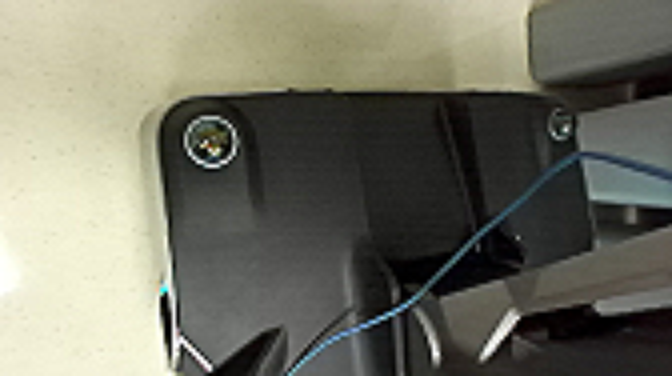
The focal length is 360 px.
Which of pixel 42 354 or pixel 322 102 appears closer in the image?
pixel 322 102

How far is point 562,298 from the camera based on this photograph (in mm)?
274

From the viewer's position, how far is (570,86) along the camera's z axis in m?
0.995

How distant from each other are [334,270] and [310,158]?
13.2 cm

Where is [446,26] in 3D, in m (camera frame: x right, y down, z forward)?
(0.262, -0.387, 0.864)

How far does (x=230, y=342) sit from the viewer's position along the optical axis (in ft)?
1.238

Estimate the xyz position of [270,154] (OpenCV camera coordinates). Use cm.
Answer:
(-7.4, -3.9, 40.8)

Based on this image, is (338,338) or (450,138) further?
(450,138)

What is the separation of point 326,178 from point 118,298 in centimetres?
42.5

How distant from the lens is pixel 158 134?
36.6cm

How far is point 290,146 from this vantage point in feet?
1.367

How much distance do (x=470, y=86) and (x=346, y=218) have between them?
2.086 feet

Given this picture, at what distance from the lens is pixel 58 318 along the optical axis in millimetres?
562

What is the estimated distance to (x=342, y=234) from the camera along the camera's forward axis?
1.389ft

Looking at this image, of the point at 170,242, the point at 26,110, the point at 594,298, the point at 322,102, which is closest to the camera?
the point at 594,298

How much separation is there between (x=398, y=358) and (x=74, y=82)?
0.620m

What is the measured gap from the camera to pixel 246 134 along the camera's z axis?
398 millimetres

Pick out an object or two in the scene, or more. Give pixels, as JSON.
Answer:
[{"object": "thin blue cable", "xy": [482, 234]}]
